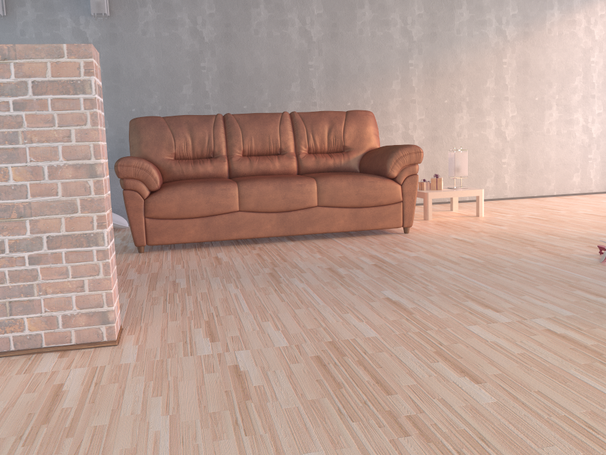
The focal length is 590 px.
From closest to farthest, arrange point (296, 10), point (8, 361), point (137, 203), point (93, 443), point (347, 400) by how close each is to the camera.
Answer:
point (93, 443)
point (347, 400)
point (8, 361)
point (137, 203)
point (296, 10)

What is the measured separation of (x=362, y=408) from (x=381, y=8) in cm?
511

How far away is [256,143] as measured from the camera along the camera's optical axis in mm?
4734

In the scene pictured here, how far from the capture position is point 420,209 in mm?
5833

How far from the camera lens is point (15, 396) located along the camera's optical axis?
1.71 m

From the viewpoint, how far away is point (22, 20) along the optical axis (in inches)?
204

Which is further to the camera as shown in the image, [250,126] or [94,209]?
[250,126]

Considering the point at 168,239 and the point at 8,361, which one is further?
the point at 168,239

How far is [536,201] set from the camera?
20.3 ft

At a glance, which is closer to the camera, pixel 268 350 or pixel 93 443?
pixel 93 443

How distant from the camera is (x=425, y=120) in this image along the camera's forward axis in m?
6.13

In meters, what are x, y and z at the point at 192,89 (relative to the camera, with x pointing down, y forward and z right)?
(-1.31, 5.58, -1.05)

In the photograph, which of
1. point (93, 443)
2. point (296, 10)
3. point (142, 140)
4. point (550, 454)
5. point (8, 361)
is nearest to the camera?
point (550, 454)

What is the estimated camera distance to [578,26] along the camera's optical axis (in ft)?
20.9

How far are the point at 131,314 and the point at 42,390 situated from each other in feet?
2.58

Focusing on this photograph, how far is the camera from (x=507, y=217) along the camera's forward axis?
5072 millimetres

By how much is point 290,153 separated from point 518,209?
233cm

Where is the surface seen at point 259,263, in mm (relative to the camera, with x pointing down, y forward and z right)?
(211, 3507, -260)

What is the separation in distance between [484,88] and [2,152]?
209 inches

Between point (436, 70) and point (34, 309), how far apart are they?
16.5 ft

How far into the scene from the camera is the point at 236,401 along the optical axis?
5.32 ft

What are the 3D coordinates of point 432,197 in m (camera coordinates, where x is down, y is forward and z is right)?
(-0.26, 5.04, 1.11)

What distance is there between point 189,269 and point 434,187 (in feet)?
8.64
